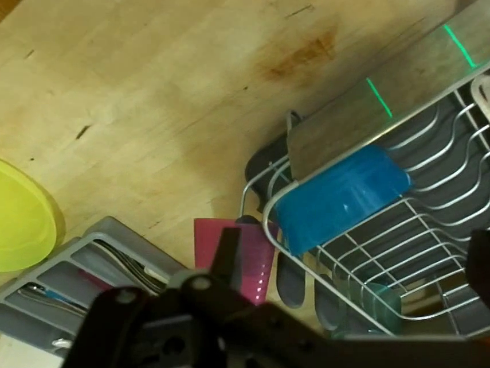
The estimate for the length of the blue dish is 0.102 metres.
A grasp on the blue dish requires a jaw opening of about 0.047 metres.
The distance from the camera to the blue dish comes out to 0.302 metres.
